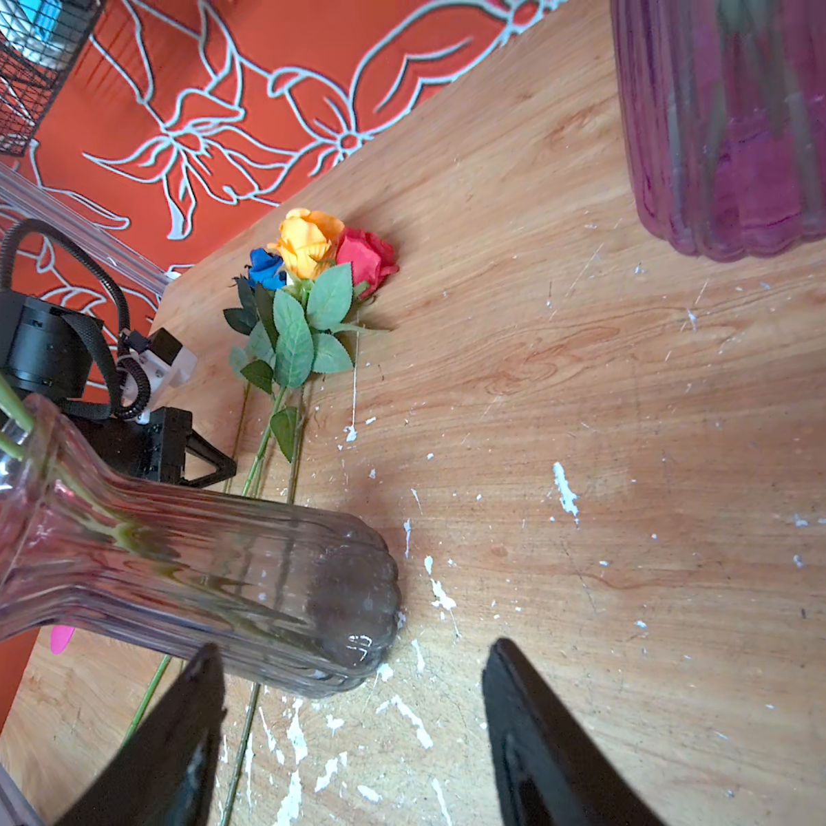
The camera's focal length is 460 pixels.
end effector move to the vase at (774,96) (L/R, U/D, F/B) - 0.159 meters to the right, 0.104 meters up and 0.138 meters forward
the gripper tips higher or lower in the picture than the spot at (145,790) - higher
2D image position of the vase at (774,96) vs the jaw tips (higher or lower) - higher
